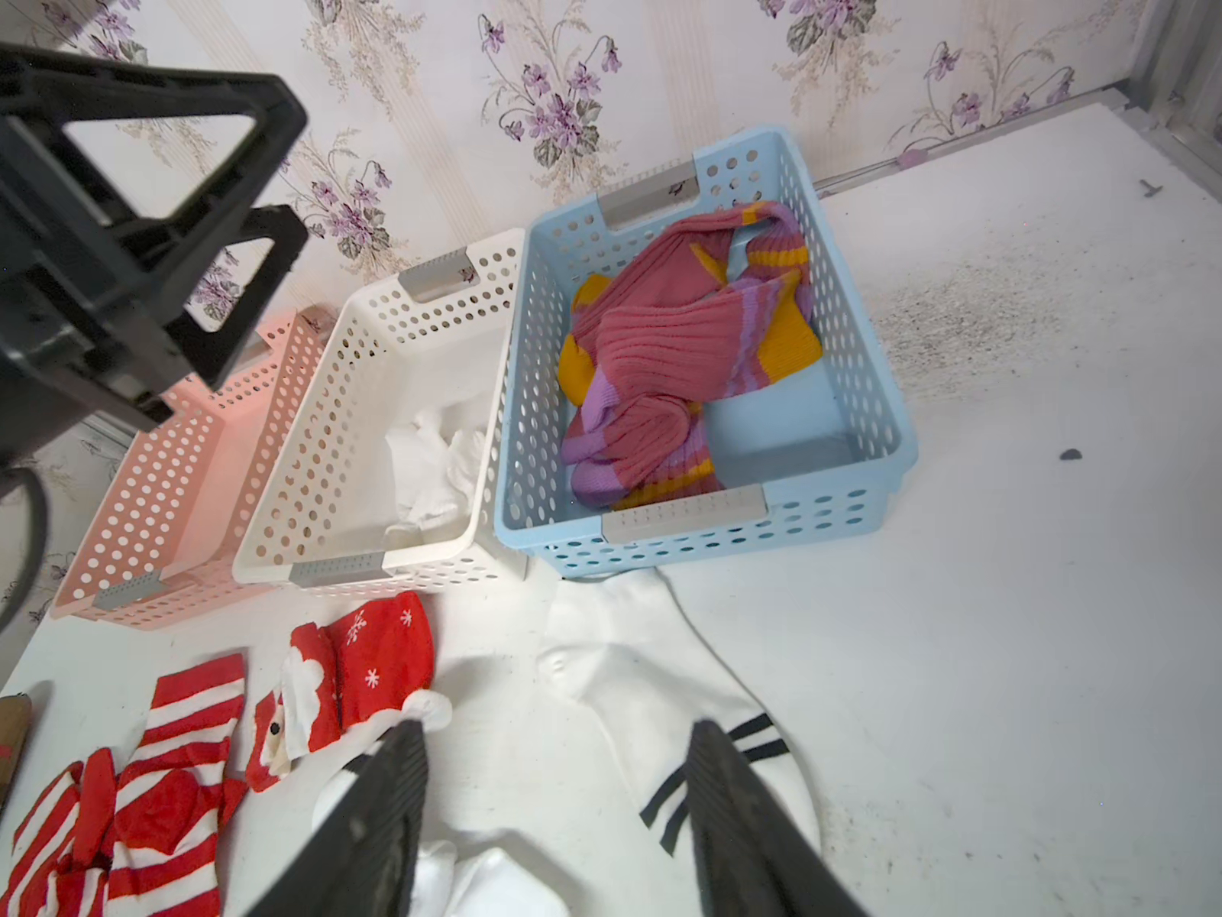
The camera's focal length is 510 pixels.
(1) Wider than 0.5 metres? I mean the blue basket at (814, 447).
Solution: no
(2) Distance of the pink basket at (193, 536) from the lens (m)? Number only.
Solution: 0.569
